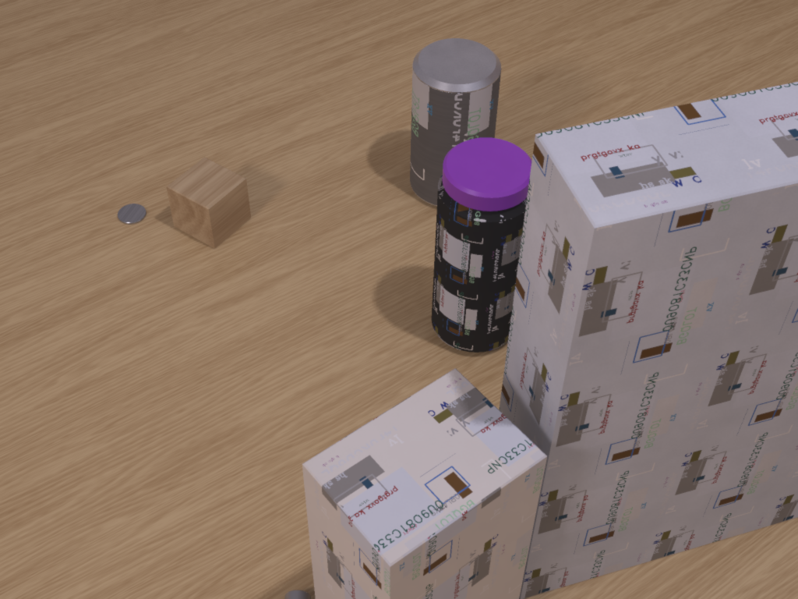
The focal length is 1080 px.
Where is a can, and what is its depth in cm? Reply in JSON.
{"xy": [450, 106], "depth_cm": 79.4}
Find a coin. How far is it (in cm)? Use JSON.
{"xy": [132, 214], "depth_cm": 86.3}
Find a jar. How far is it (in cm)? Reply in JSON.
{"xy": [478, 242], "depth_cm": 68.5}
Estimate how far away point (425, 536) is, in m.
0.476
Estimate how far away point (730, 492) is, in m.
0.627
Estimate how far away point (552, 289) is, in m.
0.477
